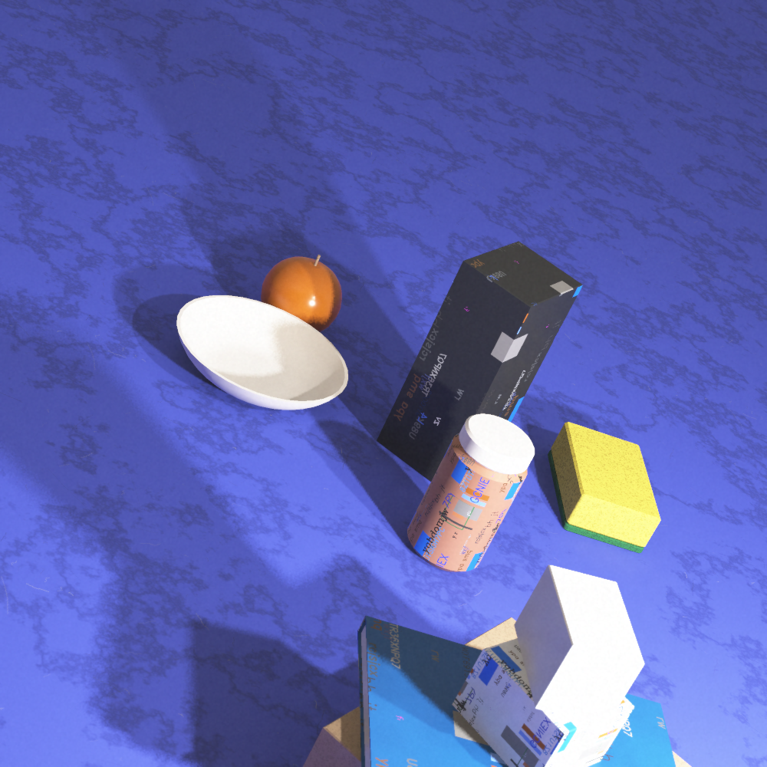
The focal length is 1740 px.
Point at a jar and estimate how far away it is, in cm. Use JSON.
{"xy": [471, 493], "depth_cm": 125.8}
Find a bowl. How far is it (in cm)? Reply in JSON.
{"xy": [261, 353], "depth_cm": 145.0}
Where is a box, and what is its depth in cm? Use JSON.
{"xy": [577, 645], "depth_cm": 94.9}
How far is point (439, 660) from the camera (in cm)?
105.3
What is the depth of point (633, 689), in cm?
126.9
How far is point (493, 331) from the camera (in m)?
1.330
